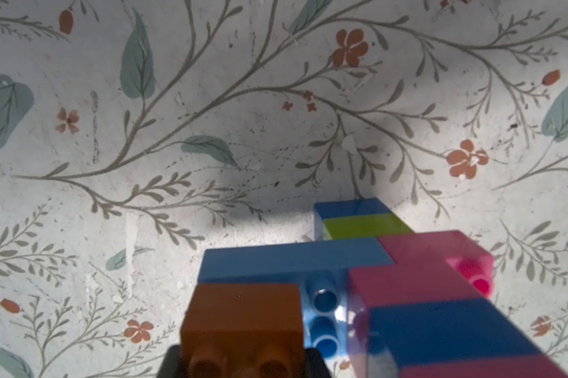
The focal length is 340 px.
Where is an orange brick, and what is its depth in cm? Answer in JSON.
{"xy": [241, 332], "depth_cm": 8.4}
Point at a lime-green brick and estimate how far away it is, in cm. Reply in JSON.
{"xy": [371, 226], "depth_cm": 13.3}
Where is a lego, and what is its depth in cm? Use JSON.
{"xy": [448, 246], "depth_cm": 11.3}
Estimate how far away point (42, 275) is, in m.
0.162
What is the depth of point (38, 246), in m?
0.158
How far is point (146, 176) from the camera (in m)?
0.154
